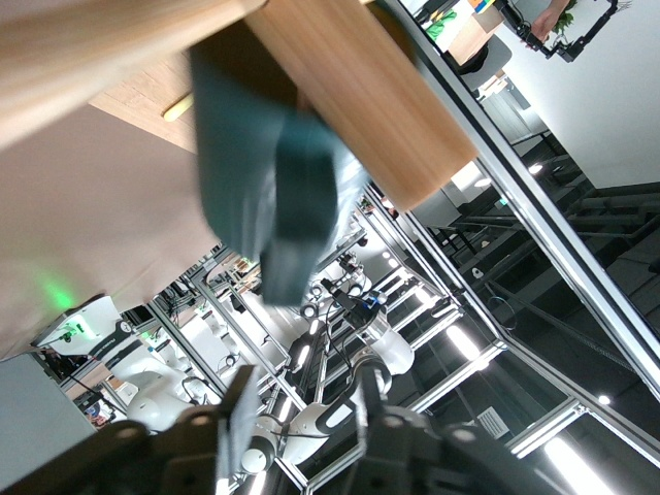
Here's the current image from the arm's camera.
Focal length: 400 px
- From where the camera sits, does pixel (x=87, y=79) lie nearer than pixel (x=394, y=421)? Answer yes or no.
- Yes
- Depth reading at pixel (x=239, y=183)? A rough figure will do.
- 14cm
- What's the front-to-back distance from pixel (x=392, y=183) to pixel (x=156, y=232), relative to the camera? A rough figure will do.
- 93cm
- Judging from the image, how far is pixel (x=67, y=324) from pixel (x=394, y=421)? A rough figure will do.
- 123cm
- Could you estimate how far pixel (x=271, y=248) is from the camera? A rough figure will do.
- 15cm
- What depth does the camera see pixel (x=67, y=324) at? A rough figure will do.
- 109cm
